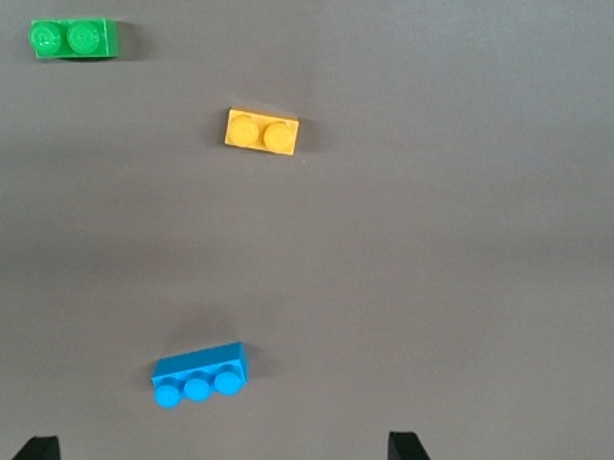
Prompt: If a zoomed-in crop is centered on the green two-stud brick at pixel (66, 37) and I want it on the yellow block at pixel (250, 130) instead, which way do I slide the crop, right or left?
(a) left
(b) right
Response: (b)

Prompt: When laying out callouts, which side of the green two-stud brick at pixel (66, 37), right or left, is nearer the gripper?
(a) left
(b) right
Response: (b)

